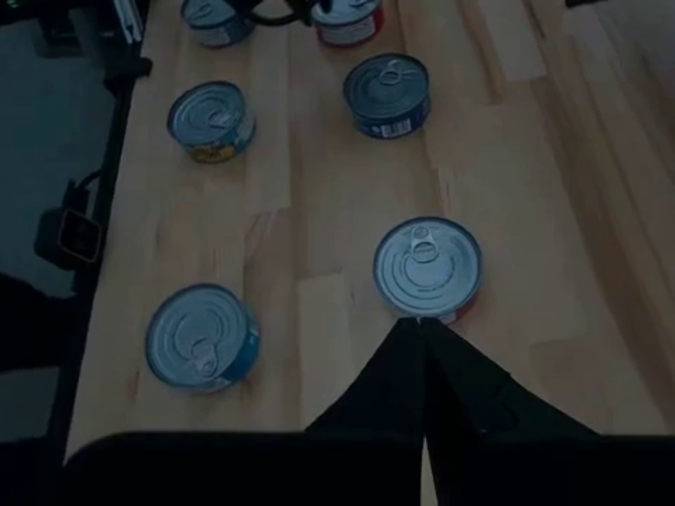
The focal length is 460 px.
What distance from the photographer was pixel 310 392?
1.193ft

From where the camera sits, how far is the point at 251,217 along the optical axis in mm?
451

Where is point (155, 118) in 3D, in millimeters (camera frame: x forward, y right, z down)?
(544, -210, -156)

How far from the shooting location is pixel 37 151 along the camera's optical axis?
184.5cm

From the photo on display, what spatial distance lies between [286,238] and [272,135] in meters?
0.129

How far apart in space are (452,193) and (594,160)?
13.1 centimetres

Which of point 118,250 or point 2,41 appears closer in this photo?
point 118,250

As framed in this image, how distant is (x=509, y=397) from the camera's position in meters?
0.063

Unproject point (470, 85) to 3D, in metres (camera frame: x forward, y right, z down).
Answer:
(0.464, 0.138, -0.175)

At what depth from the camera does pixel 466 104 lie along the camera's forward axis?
45.5 centimetres

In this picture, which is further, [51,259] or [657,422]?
[51,259]

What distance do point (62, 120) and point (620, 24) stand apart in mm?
2024

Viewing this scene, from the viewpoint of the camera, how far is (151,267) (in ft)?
1.482

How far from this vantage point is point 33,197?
173.7 cm

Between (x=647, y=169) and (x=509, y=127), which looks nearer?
(x=647, y=169)

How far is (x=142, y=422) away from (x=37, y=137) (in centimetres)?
191.3

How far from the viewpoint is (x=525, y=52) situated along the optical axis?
46.8 centimetres
